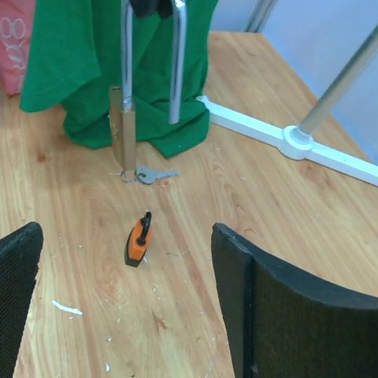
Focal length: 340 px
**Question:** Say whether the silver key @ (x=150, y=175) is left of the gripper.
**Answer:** no

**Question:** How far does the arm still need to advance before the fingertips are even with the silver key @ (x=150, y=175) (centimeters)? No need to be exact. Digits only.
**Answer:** 25

